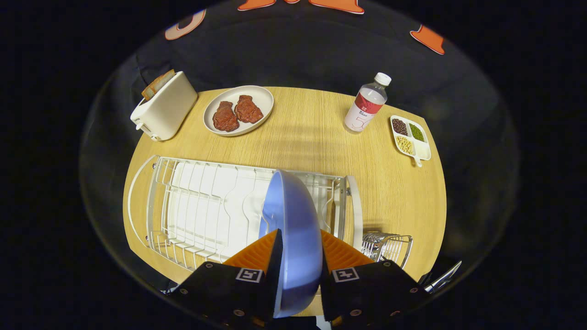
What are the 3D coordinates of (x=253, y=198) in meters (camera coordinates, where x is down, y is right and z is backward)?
(0.060, -0.083, -0.272)

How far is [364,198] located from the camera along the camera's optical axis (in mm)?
286

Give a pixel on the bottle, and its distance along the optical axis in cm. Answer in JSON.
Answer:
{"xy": [367, 106], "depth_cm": 24.5}

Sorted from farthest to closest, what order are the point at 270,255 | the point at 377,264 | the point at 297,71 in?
the point at 297,71, the point at 270,255, the point at 377,264

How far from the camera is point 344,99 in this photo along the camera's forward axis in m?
0.39

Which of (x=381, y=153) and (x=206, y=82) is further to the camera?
(x=206, y=82)

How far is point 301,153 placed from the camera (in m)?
0.32

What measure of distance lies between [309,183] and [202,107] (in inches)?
16.20

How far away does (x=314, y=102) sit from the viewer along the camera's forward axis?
14.72 inches

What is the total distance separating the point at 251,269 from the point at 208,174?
10.76 inches

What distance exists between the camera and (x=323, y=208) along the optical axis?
27.2cm

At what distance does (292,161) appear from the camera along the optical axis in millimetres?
308

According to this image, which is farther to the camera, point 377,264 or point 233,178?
point 233,178

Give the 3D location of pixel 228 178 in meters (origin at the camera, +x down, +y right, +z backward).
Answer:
(0.018, -0.140, -0.279)

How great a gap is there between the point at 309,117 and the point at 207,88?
514 mm

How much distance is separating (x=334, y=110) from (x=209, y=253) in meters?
0.50

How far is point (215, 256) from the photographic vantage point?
223 mm

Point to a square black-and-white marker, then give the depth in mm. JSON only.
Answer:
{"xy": [249, 275], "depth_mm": 60}

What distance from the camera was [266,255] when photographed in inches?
3.51
